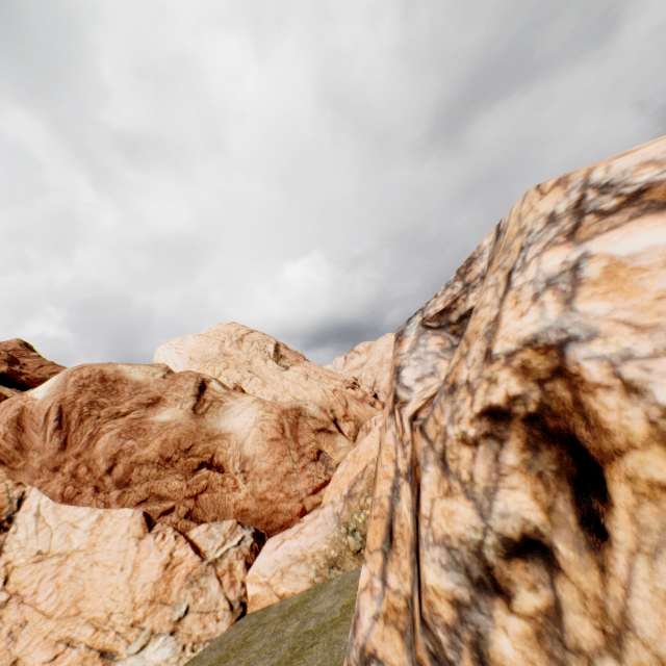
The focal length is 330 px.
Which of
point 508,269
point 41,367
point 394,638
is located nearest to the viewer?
point 508,269

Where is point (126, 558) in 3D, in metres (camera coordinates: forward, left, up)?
(13.45, 8.34, -9.10)

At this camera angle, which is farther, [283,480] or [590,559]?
[283,480]

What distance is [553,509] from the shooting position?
321 cm

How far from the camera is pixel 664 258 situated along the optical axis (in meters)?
2.81

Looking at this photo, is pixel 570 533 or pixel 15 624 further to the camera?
pixel 15 624

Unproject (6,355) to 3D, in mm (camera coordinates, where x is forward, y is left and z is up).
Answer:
(32562, 31901, -2188)

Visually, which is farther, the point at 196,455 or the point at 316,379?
the point at 316,379

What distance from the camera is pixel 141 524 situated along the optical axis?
15062mm

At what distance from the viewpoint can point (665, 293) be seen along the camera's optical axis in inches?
106

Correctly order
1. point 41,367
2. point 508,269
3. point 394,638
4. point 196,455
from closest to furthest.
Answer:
point 508,269 < point 394,638 < point 196,455 < point 41,367

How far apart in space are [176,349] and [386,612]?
29.7 metres

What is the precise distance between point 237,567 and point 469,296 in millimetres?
14639

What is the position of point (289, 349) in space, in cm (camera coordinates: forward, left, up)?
(3253, 422, -158)

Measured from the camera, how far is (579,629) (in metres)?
2.87

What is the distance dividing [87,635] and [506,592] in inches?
585

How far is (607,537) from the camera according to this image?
8.97 ft

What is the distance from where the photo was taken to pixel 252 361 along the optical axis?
2770 cm

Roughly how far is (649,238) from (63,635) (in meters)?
18.2

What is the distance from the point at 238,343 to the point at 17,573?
18285mm

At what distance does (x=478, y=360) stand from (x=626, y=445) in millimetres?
1733

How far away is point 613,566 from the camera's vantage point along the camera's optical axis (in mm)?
2672

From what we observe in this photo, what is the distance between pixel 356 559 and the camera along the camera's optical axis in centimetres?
1271
